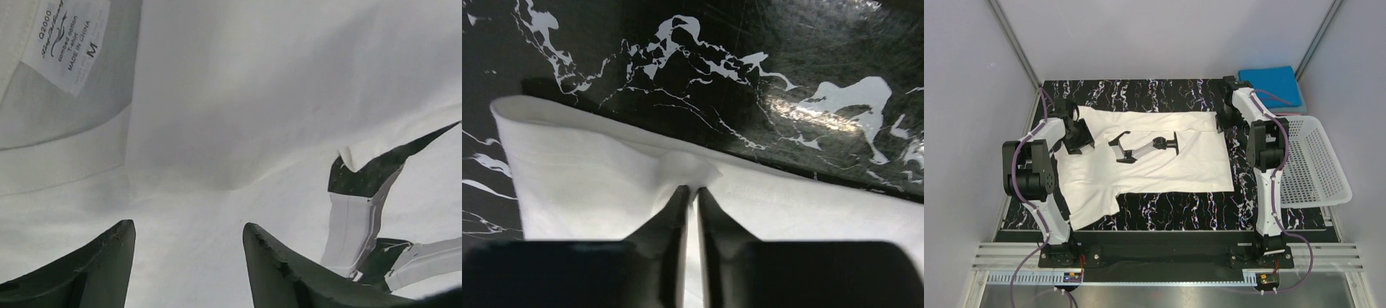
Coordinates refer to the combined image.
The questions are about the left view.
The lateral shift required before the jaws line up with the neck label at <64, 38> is 3.8 centimetres to the left.
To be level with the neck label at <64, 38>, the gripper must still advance 1.8 centimetres.
